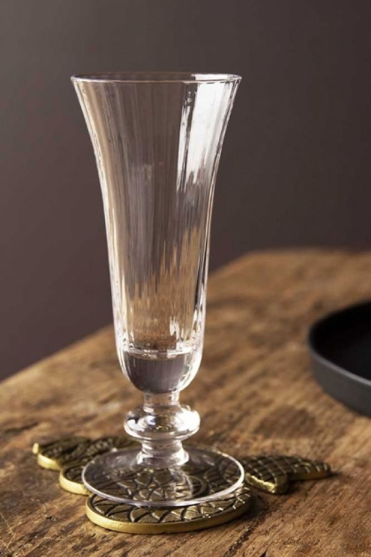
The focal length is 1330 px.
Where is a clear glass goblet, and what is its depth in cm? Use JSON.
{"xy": [158, 269], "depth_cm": 57.3}
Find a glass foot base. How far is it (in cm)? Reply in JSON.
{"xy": [163, 481], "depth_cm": 59.8}
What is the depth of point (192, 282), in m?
0.585
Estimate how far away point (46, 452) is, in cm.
63.8
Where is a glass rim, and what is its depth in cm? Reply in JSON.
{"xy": [154, 78], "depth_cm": 56.6}
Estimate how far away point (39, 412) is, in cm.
71.6
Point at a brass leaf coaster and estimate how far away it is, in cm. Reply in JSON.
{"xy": [168, 516], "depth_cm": 56.7}
